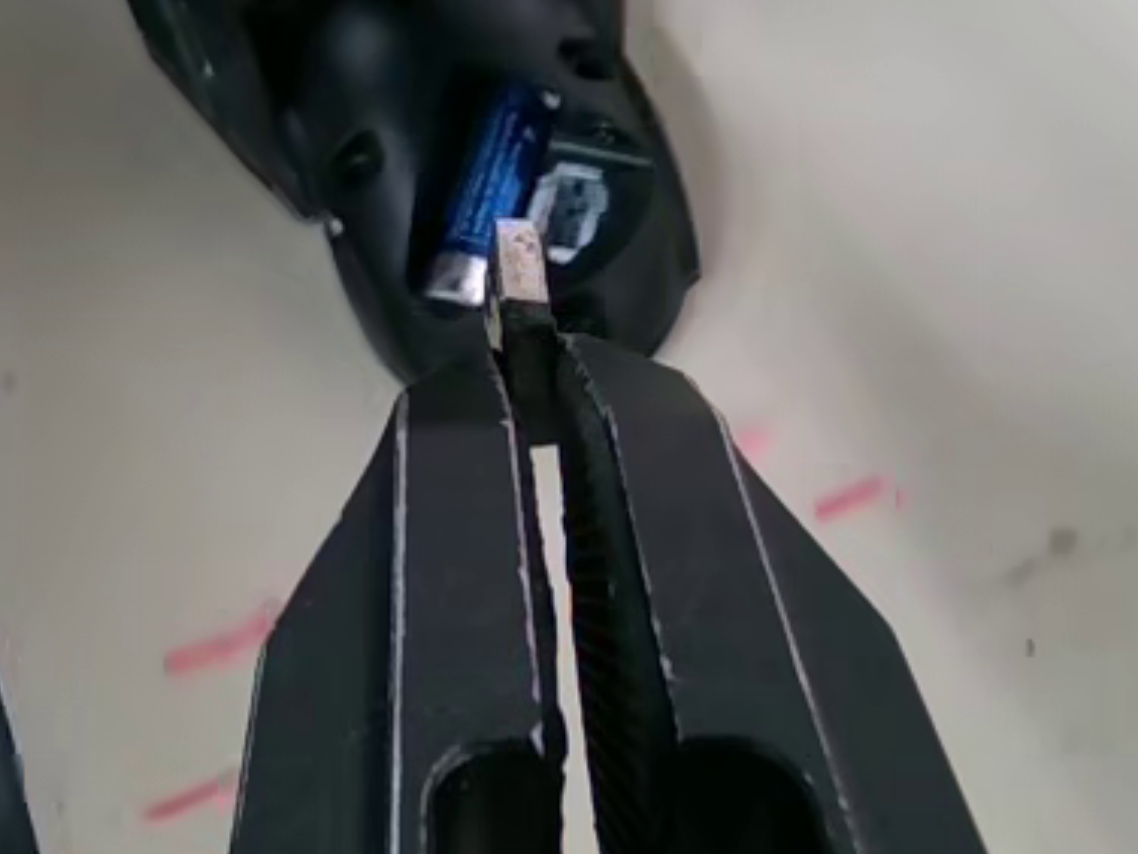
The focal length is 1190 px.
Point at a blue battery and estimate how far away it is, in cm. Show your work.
Pixel: (509, 143)
Edge pixels: (452, 301), (531, 89)
Apparent span = sqrt((531 - 452)^2 + (301 - 89)^2) = 226 px
Physical span: about 3.7 cm
Distance = focal length * physical span / apparent span = 1190 * 3.7 / 226 = 19.5 cm
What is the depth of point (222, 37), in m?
0.20
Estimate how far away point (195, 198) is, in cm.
22.8
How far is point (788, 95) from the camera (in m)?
0.22
